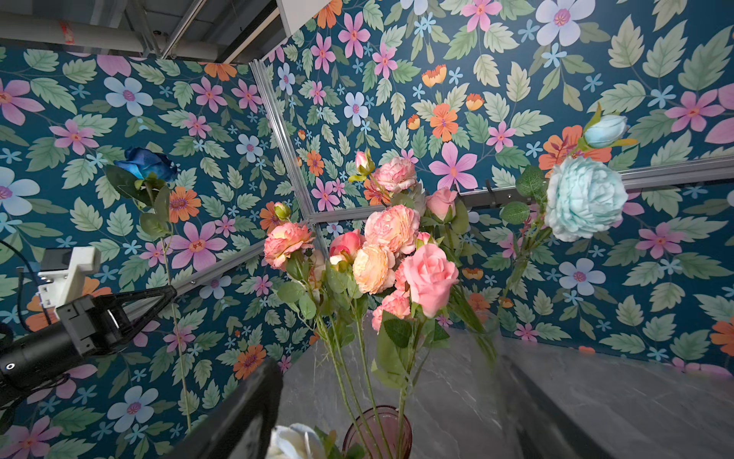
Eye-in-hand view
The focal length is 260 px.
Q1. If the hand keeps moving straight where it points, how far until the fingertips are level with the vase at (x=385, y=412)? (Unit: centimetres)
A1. 16.7 centimetres along the approach axis.

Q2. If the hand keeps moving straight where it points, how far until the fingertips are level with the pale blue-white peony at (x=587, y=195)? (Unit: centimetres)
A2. 16.1 centimetres along the approach axis.

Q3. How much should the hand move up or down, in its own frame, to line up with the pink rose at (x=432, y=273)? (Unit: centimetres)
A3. Move 5.6 centimetres down.

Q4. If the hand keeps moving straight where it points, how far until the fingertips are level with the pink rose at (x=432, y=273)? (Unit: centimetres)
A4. 13.1 centimetres along the approach axis.

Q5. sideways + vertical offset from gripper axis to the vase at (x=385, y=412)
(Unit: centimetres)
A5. It's 0.9 centimetres right and 32.5 centimetres down.

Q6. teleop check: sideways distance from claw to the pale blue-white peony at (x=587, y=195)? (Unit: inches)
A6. About 7.4 inches right, I think.

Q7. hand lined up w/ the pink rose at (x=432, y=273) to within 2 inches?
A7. no

